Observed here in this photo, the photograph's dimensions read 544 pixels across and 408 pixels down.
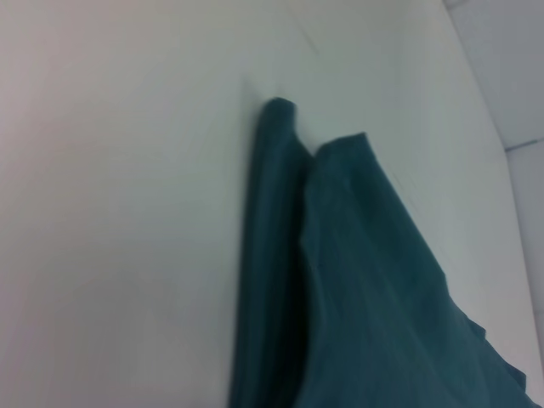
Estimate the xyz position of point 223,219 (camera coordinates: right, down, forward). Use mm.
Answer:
(-18, 5, 213)

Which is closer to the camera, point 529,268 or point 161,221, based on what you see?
point 161,221

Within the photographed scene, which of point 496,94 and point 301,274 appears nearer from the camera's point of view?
point 301,274

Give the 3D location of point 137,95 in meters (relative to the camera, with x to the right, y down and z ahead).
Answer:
(-0.047, -0.041, 0.188)

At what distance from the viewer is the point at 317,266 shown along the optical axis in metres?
0.23

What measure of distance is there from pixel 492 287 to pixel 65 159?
622 millimetres

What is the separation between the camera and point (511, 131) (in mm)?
1108

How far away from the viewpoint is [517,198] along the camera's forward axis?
1077 millimetres

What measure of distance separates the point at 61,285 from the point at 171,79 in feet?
0.33

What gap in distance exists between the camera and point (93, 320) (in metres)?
0.15

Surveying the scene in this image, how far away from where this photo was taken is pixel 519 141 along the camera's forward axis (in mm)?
1127

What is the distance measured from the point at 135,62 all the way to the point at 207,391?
121 millimetres

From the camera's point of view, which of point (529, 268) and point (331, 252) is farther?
point (529, 268)

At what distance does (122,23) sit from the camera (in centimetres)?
19.2

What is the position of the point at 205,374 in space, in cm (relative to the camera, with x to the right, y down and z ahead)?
(-2.1, 5.8, 18.2)

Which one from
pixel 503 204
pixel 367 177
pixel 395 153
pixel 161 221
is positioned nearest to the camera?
pixel 161 221

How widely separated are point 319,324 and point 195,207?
0.07 m

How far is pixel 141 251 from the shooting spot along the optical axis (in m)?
0.17

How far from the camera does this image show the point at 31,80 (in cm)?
15.2

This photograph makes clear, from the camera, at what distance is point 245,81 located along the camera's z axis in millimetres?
259

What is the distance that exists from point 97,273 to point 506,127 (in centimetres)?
111.7

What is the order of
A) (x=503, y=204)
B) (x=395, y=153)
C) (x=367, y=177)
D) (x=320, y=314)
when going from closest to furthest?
(x=320, y=314) → (x=367, y=177) → (x=395, y=153) → (x=503, y=204)

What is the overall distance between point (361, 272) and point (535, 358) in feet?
2.25
